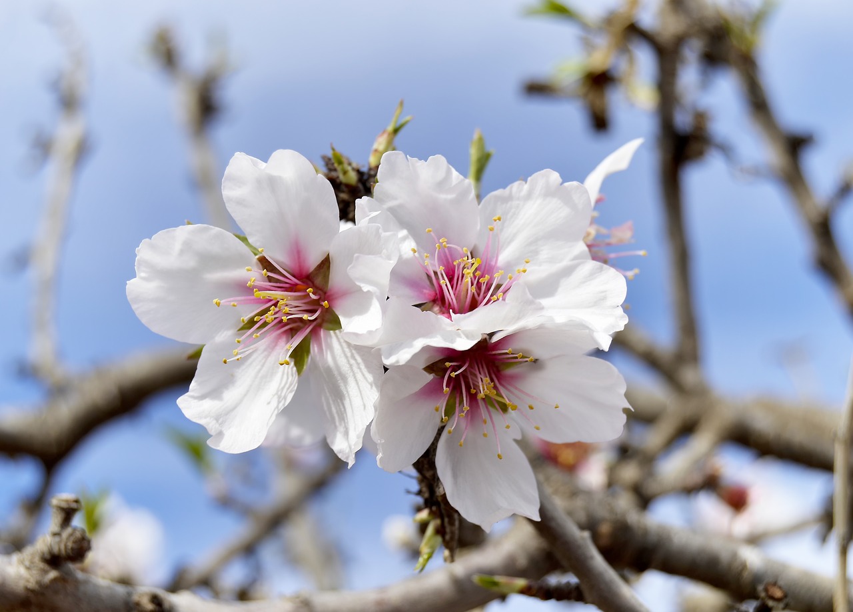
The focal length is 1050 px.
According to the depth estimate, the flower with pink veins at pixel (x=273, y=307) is 16 cm from the camera.
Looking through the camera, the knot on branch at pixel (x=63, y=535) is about 15 cm away.
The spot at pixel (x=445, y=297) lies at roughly 15 cm from the camera.
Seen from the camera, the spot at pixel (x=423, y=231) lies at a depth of 15 cm.
